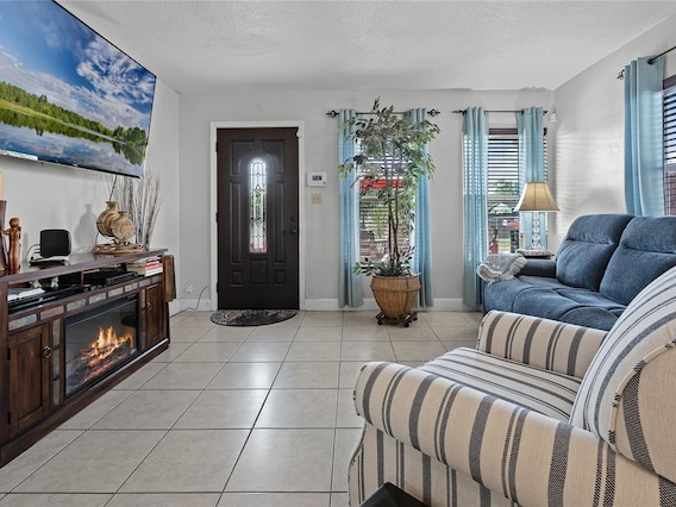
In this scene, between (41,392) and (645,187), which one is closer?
(41,392)

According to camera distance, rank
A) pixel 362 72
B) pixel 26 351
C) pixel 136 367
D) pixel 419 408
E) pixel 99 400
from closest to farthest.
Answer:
pixel 419 408 → pixel 26 351 → pixel 99 400 → pixel 136 367 → pixel 362 72

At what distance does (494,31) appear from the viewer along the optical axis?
127 inches

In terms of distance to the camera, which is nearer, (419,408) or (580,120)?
(419,408)

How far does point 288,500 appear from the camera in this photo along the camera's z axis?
1536mm

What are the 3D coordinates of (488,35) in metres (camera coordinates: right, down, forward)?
(1.24, -1.79, 3.28)

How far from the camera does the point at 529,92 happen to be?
15.1ft

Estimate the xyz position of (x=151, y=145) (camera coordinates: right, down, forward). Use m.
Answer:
(-1.91, -1.10, 4.16)

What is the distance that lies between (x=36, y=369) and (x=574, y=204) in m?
4.69

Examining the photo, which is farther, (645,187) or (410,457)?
(645,187)

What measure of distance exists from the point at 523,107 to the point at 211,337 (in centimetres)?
421

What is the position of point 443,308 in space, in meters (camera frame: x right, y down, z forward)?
(1.25, 0.66, 4.73)

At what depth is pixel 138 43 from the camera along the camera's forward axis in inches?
136

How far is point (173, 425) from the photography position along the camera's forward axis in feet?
6.99

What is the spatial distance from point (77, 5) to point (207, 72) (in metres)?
1.37

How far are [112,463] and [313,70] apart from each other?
366 centimetres

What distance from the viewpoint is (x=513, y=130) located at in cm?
463

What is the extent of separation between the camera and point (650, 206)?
3.01 metres

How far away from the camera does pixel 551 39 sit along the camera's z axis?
11.0ft

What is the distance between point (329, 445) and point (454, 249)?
130 inches

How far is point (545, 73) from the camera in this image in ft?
13.4

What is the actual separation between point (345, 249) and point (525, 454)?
12.9 ft

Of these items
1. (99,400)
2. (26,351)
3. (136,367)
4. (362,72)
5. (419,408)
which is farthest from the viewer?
(362,72)
